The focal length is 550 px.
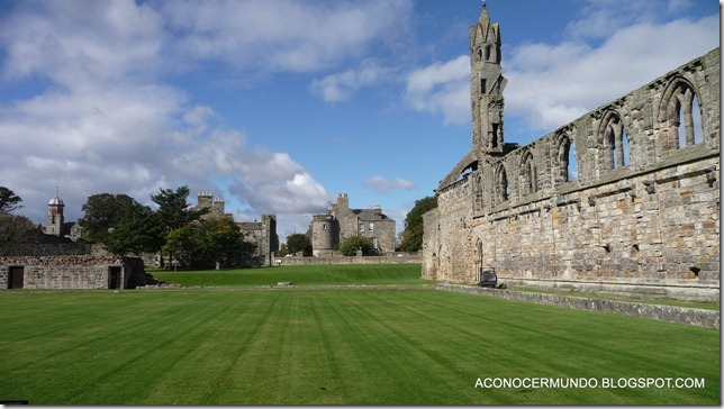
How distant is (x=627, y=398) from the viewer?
17.6 ft

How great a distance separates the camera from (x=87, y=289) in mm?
35719

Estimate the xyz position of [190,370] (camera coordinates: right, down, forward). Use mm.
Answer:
(-2188, 2116, 7051)

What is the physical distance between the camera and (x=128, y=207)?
60969mm

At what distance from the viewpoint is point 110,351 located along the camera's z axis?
28.5 ft

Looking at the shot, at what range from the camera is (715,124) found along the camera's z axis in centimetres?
1377

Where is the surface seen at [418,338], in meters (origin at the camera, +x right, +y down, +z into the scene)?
(0.99, 2.34, 9.62)

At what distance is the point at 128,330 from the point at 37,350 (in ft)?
8.29

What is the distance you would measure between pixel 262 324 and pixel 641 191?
39.1ft

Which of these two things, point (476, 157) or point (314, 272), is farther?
point (314, 272)

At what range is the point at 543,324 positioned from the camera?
1140 centimetres

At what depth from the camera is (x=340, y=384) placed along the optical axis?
20.1 ft

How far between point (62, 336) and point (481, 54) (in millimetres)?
34474

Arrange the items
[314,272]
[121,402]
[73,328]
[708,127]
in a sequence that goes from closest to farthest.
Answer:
[121,402] < [73,328] < [708,127] < [314,272]

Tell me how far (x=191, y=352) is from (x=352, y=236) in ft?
228

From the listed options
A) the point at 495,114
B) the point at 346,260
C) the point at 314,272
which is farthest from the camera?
the point at 346,260

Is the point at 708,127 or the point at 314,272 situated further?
the point at 314,272

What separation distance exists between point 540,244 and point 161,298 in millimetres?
16715

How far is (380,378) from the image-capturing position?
640cm

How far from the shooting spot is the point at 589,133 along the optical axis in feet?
66.4

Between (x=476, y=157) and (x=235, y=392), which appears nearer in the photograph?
(x=235, y=392)

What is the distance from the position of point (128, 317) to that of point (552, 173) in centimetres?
1709

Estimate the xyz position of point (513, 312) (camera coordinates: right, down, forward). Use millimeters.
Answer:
(3872, 2778, 14148)
